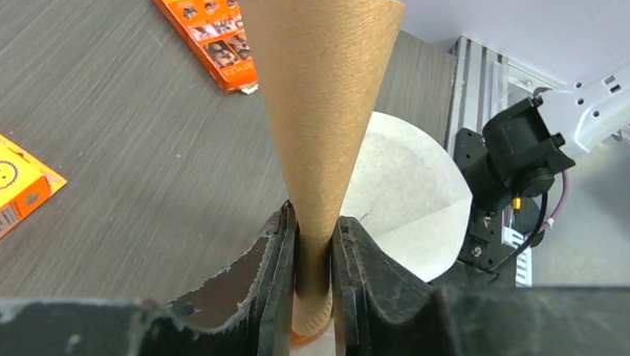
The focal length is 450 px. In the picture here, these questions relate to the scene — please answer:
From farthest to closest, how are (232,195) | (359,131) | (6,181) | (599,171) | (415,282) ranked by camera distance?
(599,171) → (232,195) → (6,181) → (359,131) → (415,282)

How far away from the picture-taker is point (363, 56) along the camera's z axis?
9.5 centimetres

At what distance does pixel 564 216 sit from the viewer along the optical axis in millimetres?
609

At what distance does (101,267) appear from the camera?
0.396m

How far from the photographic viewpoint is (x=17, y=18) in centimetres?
49.3

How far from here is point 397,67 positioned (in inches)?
25.99

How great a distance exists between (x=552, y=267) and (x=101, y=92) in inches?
22.21

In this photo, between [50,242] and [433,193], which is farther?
[50,242]

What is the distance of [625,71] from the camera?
405 mm

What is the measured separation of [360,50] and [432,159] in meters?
0.196

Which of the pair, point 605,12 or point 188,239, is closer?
point 188,239

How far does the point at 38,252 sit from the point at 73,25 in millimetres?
272

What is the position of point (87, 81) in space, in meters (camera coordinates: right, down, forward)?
(-0.242, -0.103, 0.482)

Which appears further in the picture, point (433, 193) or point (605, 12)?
point (605, 12)

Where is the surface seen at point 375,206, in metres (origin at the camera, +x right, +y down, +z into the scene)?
(0.037, 0.017, 0.274)

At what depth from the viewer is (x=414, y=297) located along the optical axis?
0.254 ft

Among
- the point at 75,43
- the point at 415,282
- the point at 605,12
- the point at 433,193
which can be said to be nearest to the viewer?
the point at 415,282

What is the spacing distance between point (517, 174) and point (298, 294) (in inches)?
15.59

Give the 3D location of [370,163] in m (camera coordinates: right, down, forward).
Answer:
(0.034, -0.009, 0.281)

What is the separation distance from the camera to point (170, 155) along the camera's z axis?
0.471 meters

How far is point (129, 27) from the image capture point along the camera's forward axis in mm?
537

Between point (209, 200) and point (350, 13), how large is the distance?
0.392 meters

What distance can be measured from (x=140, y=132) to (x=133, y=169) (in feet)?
0.147
